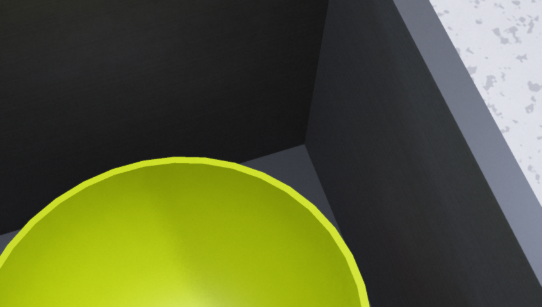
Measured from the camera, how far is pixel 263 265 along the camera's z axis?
0.334m

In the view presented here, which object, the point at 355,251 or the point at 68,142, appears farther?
the point at 355,251

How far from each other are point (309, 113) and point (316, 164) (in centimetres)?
3.9

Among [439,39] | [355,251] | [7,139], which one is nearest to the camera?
[439,39]

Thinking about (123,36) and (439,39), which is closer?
(439,39)

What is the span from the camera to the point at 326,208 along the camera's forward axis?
1.584 ft

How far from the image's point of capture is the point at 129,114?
15.49 inches

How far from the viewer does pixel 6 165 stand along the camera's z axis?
39.6cm

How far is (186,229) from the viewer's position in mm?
338

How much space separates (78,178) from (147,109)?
0.073 metres

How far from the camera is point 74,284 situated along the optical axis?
325mm

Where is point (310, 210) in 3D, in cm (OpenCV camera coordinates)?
(1.6, 2.3, 30.0)

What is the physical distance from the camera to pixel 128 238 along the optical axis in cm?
33.4

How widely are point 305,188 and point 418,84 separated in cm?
21.0

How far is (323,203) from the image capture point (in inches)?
19.07

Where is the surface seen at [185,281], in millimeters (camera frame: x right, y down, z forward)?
(-40, 59, 344)

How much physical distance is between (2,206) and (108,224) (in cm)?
13.7

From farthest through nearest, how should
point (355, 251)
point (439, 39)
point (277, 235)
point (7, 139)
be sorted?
point (355, 251)
point (7, 139)
point (277, 235)
point (439, 39)

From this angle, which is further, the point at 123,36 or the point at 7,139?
the point at 7,139

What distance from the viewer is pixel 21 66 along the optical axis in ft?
1.075

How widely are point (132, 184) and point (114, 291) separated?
0.053m

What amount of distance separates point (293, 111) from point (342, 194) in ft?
0.193

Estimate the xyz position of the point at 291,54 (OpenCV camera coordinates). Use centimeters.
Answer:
(1.1, -5.3, 39.6)
